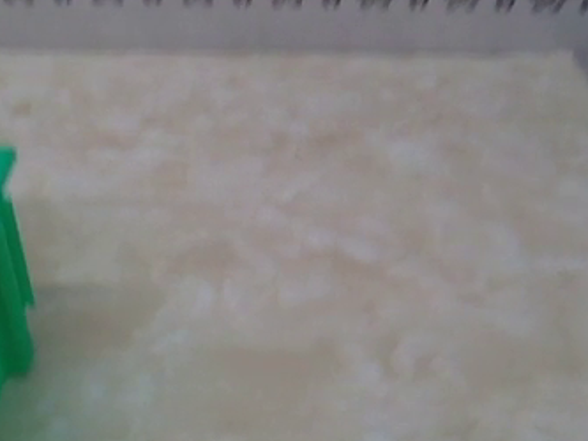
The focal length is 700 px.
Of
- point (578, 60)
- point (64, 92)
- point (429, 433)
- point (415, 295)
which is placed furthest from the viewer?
point (578, 60)

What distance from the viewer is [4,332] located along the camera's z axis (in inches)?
9.55

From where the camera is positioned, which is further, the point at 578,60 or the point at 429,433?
the point at 578,60

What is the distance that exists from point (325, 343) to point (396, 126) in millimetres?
184

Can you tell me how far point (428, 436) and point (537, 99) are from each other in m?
0.285

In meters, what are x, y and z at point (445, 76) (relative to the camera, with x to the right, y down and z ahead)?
(0.103, -0.098, 0.478)

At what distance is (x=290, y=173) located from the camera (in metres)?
0.376

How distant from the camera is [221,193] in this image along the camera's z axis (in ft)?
1.181

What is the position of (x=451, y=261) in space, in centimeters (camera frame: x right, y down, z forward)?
(7.3, 2.0, 32.5)

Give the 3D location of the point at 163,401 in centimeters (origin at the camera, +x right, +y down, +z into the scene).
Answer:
(-4.8, 6.7, 25.5)

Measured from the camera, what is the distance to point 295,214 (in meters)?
0.348

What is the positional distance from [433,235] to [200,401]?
146 millimetres

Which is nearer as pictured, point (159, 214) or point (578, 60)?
point (159, 214)

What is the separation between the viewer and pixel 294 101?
0.441 meters

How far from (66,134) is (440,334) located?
9.45 inches

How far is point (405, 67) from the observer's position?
1.592ft

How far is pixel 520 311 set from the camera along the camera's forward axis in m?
0.301

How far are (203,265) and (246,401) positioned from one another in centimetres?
7.8

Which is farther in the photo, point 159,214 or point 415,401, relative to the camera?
point 159,214

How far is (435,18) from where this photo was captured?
48.8 cm

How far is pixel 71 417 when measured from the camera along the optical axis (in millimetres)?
247

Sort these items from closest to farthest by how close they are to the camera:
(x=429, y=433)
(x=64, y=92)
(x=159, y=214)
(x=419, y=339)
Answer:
(x=429, y=433)
(x=419, y=339)
(x=159, y=214)
(x=64, y=92)

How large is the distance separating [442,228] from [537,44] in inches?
9.10
